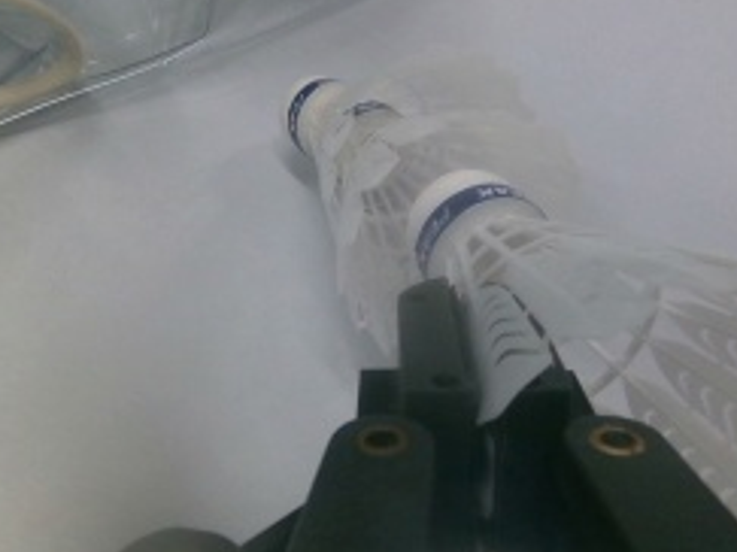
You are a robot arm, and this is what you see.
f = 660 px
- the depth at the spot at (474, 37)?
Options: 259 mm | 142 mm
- 259 mm
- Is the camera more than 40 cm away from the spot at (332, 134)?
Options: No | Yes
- No
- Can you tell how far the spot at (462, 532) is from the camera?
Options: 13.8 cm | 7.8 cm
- 7.8 cm
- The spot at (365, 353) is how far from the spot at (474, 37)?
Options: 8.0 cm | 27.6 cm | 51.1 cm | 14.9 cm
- 14.9 cm
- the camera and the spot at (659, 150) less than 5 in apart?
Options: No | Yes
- No
